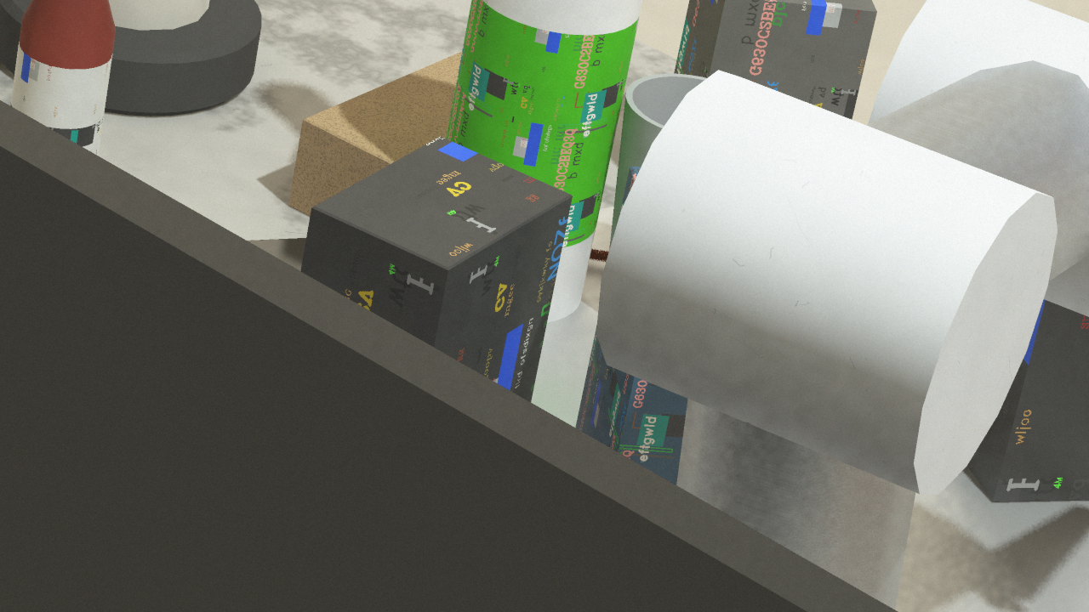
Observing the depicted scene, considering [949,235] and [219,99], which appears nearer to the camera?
[949,235]

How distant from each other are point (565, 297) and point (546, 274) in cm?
23.5

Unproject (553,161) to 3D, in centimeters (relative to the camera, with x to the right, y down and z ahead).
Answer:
(0.4, -6.5, 204.5)

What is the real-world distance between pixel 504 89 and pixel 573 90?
31mm

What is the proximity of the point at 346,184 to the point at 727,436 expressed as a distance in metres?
0.745

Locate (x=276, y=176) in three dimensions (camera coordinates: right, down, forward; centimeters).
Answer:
(-12.9, -6.2, 217.6)

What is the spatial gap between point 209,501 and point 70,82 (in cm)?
84.6

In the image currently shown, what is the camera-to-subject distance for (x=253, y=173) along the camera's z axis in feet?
7.132

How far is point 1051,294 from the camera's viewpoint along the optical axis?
1613mm

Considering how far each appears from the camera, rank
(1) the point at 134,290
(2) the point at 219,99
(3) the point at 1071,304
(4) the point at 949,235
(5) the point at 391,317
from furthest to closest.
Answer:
(2) the point at 219,99, (5) the point at 391,317, (3) the point at 1071,304, (4) the point at 949,235, (1) the point at 134,290

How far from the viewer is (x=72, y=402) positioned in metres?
1.281

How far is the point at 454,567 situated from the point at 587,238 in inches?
35.00

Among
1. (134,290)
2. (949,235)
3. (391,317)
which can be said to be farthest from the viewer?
(391,317)

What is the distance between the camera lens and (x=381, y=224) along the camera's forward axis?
1.795 m

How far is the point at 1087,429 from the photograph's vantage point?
2012 millimetres

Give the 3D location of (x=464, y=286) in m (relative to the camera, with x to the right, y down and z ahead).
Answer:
(-0.032, -0.008, 1.792)

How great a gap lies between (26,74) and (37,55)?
0.49 inches

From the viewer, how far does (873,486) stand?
140.5cm

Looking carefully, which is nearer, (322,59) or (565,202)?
(565,202)

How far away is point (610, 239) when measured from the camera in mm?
2175

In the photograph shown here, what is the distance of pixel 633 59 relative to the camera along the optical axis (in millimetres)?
2361

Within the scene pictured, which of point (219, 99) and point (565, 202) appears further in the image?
point (219, 99)

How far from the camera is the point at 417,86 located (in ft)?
7.151
